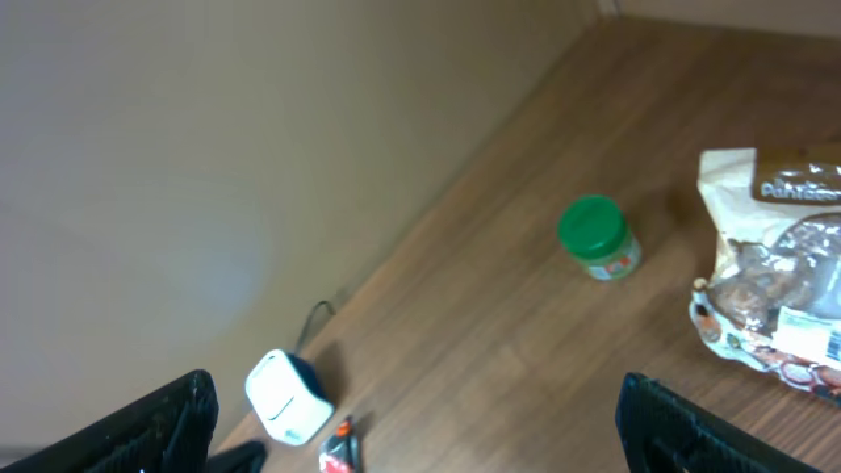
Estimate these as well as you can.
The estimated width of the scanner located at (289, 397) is 10.3 cm.
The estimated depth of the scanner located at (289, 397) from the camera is 63.6 cm.
